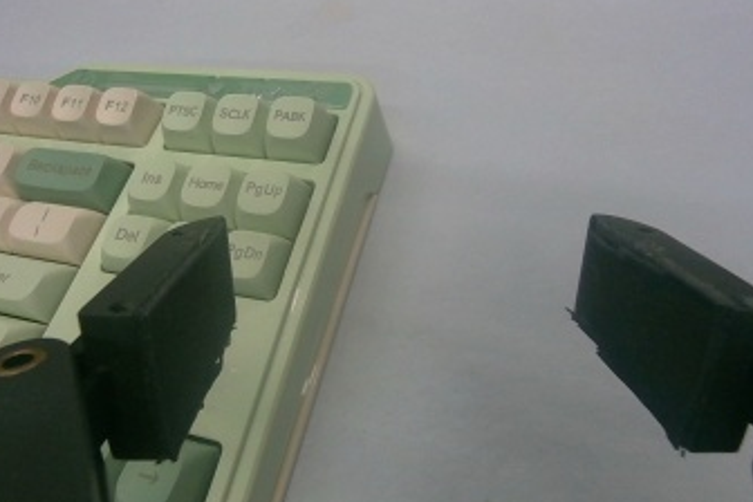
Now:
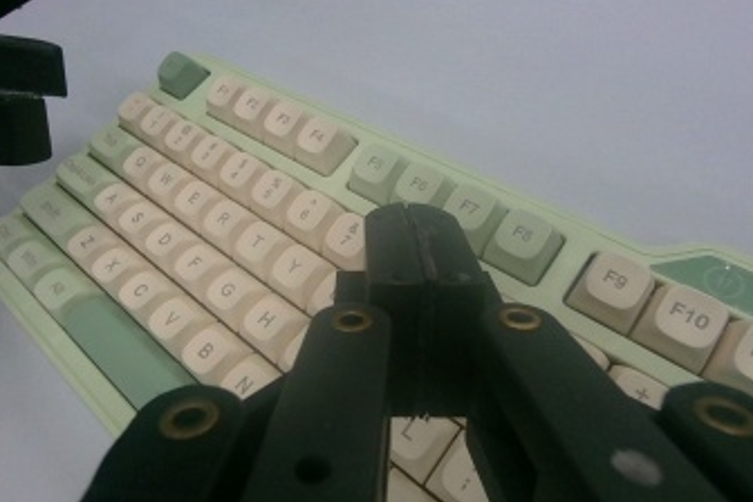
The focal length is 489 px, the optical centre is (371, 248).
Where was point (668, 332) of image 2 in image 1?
[18, 114]
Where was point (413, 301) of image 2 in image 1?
out of view
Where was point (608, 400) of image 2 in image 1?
on the gripper
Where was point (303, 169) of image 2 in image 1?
out of view
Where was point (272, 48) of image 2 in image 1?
out of view
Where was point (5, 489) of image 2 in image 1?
out of view
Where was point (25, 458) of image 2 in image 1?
out of view
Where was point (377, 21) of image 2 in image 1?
out of view
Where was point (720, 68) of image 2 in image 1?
out of view
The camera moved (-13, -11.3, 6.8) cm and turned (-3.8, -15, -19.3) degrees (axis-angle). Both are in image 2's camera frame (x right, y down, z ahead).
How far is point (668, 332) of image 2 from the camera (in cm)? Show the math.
In image 1: (18, 114)
Lens distortion: small
Corrected for the turn = (18, 114) rotated by (3.8, 15, 19.3) degrees = (236, 19)
Parallax in x = 236 - 668 = -432 px
Pixels from centre = 236 - 371 = -135 px
Depth = (focal length * move right - pixels from centre * move ahead) / parallax = (489 * (-13) - (-135) * 6.8) / (-432) = (-6357 - (-918)) / (-432) = -5439 / (-432) = 12.6 cm
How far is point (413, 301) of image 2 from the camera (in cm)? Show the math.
In image 1: out of view, so can't triangulate
Depth ≈ 8.1 cm
